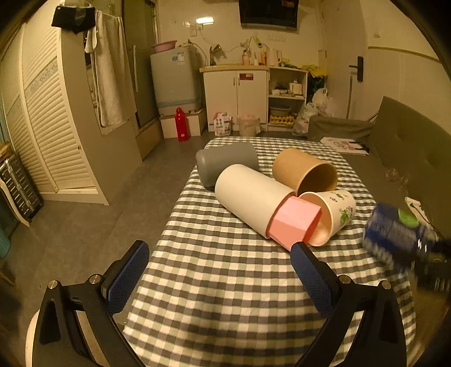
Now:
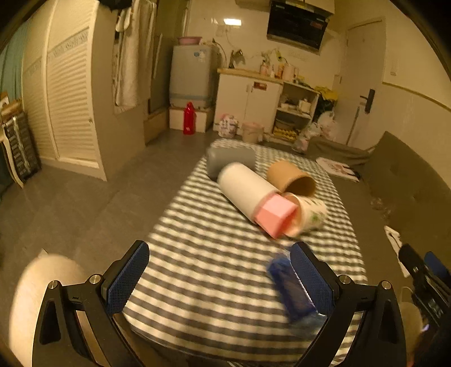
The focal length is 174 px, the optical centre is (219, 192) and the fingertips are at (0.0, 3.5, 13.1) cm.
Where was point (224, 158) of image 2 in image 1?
[217, 161]
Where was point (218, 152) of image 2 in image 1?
[208, 155]
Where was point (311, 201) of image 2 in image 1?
[336, 196]
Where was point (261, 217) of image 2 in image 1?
[277, 232]
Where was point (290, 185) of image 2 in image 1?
[304, 179]
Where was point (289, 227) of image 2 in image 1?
[313, 234]
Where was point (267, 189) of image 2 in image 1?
[278, 193]
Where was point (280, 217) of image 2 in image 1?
[304, 230]
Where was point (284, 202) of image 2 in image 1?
[304, 206]
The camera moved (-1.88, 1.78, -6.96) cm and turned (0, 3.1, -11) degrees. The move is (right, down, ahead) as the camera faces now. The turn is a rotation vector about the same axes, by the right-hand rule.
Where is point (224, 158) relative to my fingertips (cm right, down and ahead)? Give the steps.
In image 1: (217, 161)
Lens distortion: small
Corrected for the turn = (217, 161) rotated by (0, -3.1, 11) degrees = (214, 160)
Shift in x = 214 - 224 = -10 px
Pixels from centre = 214 - 219 = -5 px
Depth = (focal length * move right - pixels from centre * move ahead) / shift = (174 * (-1.88) - (-5) * (-6.96)) / (-10) = (-327.12 - 34.8) / (-10) = -361.92 / (-10) = 36.2 cm
Right of the camera = (x - centre x) * depth / focal length = (224 - 219) * 36.2 / 174 = 1.0 cm
Down from the camera = (y - centre y) * depth / focal length = (158 - 192) * 36.2 / 174 = -7.1 cm
From the fingertips = (right, down, depth) - fingertips = (1.0, -7.1, 36.2) - (0.0, 3.5, 13.1) = (1.0, -10.6, 23.1) cm
Is that point where the fingertips would close? no
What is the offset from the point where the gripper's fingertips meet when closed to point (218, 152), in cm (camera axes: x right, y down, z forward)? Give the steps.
In image 1: (208, 155)
Lens distortion: small
Corrected for the turn = (208, 155) rotated by (0, -3.1, 11) degrees = (206, 153)
Shift in x = 206 - 218 = -12 px
Pixels from centre = 206 - 219 = -13 px
Depth = (focal length * move right - pixels from centre * move ahead) / shift = (174 * (-1.88) - (-13) * (-6.96)) / (-12) = (-327.12 - 90.48) / (-12) = -417.6 / (-12) = 34.8 cm
Right of the camera: about -0.2 cm
Down from the camera: about -8.2 cm
From the fingertips = (right, down, depth) - fingertips = (-0.2, -8.2, 34.8) - (0.0, 3.5, 13.1) = (-0.2, -11.7, 21.7) cm
Is that point where the fingertips would close? no
